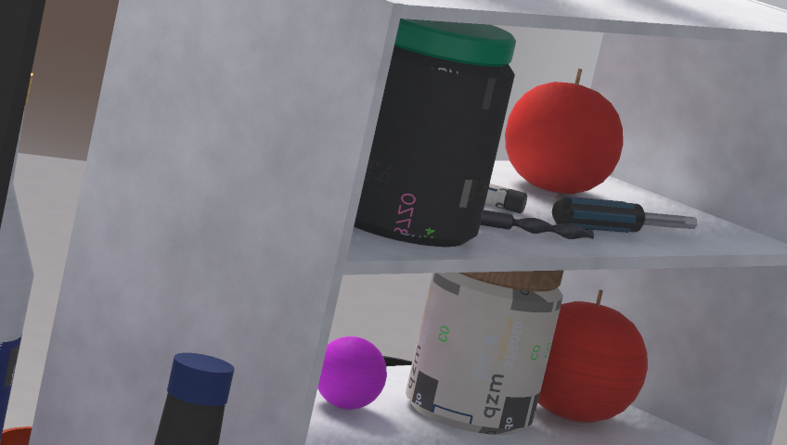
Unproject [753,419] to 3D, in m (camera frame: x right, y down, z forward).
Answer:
(0.222, 0.122, 1.896)

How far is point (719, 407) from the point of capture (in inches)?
75.35

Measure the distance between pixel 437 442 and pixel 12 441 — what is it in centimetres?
35.8

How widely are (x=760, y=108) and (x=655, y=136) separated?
8.3cm

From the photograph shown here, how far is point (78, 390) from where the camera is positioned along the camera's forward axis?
1693mm

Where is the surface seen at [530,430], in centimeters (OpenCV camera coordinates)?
(8.2, 12.5, 184.8)

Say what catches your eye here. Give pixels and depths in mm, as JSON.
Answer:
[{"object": "jar", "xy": [437, 133], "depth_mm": 1623}]

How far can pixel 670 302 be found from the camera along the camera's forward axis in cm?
194.0

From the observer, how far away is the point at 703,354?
1923 mm

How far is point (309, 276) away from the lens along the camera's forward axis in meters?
1.572

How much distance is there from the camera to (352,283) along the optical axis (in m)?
6.137

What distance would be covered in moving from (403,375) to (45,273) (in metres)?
3.813

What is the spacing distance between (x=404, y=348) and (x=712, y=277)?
149.88 inches

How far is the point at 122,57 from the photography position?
1.668 meters

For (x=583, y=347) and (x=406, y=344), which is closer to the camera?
(x=583, y=347)

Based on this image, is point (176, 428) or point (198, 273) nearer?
point (176, 428)

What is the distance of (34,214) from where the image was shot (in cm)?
611.2
